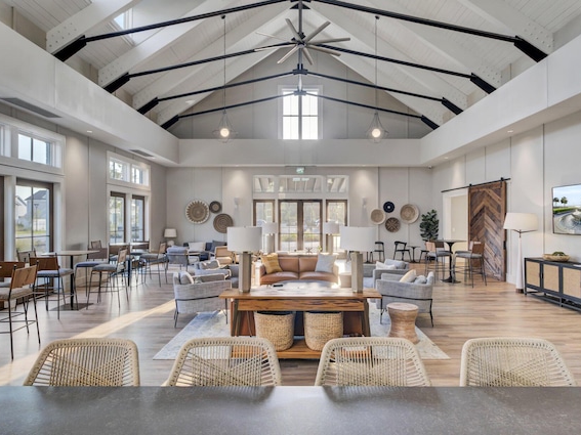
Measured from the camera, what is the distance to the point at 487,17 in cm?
619

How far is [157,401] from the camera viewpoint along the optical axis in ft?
4.11

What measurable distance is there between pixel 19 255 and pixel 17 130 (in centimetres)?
217

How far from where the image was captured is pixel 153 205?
12119 mm

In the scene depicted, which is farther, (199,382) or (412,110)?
(412,110)

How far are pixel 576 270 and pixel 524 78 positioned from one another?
11.2 feet

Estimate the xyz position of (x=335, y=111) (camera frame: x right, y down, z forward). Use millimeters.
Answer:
(1555, -3654, 12925)

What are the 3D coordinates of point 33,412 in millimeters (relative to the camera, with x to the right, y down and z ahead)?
(-788, 601, 1180)

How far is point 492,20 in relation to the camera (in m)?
6.18

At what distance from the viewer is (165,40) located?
7.96 m

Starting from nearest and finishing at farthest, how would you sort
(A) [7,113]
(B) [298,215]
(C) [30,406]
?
(C) [30,406], (A) [7,113], (B) [298,215]

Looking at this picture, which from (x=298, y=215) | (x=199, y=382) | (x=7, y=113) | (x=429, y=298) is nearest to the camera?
(x=199, y=382)

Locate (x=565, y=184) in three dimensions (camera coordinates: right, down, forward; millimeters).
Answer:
(4869, -580, 6569)

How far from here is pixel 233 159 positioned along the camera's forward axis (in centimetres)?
1245

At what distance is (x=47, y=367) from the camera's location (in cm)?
165

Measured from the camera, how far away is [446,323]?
17.3 ft

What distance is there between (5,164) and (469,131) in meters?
9.27

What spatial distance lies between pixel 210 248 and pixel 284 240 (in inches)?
99.2

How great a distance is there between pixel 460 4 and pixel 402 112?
570 centimetres

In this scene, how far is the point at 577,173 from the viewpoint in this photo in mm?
6311

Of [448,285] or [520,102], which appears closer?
[520,102]

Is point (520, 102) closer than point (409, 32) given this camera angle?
Yes

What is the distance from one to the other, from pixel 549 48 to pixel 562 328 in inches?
174
